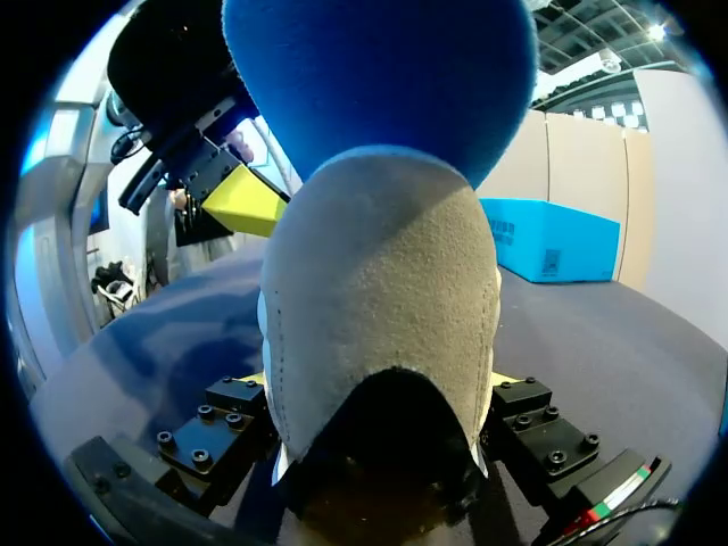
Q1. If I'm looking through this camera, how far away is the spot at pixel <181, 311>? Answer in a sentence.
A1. From where the picture was taken, the spot at pixel <181, 311> is about 22.3 centimetres away.

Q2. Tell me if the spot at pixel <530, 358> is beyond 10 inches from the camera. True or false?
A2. false

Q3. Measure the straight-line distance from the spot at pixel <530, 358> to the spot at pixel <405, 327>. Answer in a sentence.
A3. The actual distance between the spot at pixel <530, 358> and the spot at pixel <405, 327> is close to 17.5 centimetres.

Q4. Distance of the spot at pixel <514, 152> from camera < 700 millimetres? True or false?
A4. false

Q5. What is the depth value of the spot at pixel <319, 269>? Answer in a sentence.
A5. Measured from the camera, the spot at pixel <319, 269> is 5.4 centimetres away.

